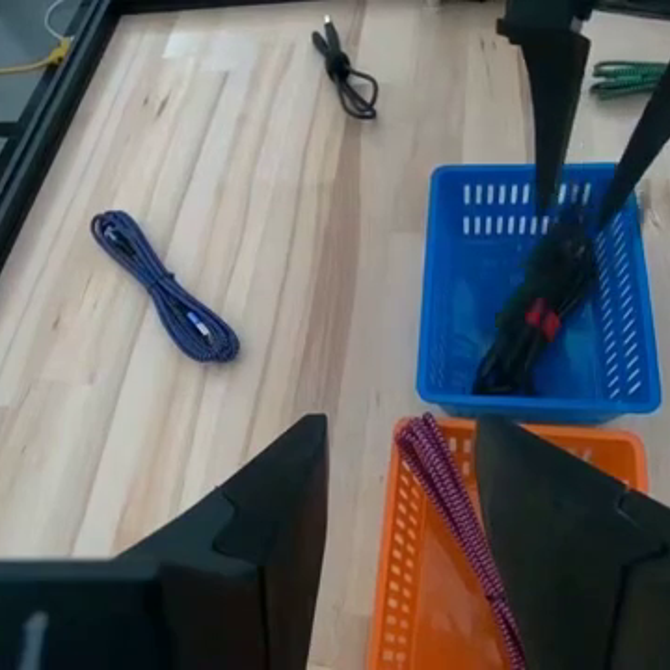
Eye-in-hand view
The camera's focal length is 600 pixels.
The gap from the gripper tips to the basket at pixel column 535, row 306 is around 0.252 m.
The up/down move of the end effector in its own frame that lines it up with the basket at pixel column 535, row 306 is 0.042 m down.
